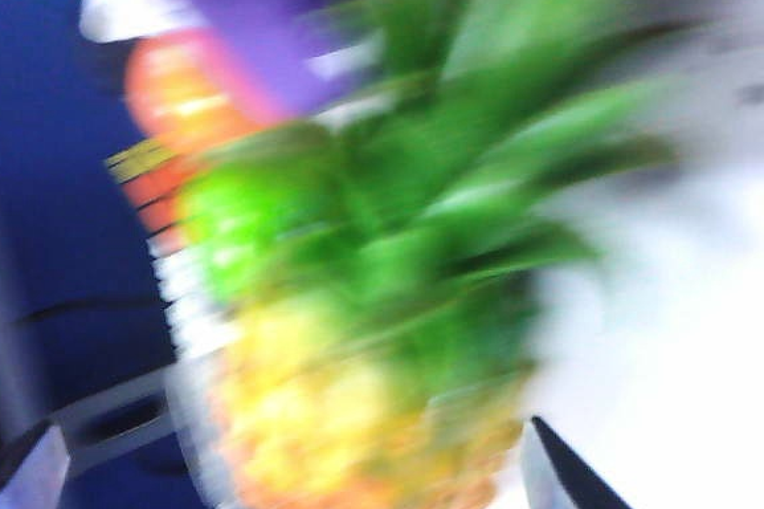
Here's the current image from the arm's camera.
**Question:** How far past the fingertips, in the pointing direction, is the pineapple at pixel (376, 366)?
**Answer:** Roughly 3.2 centimetres.

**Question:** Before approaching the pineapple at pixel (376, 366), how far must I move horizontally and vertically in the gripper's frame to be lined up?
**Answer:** Right 1.5 centimetres; down 2.1 centimetres.

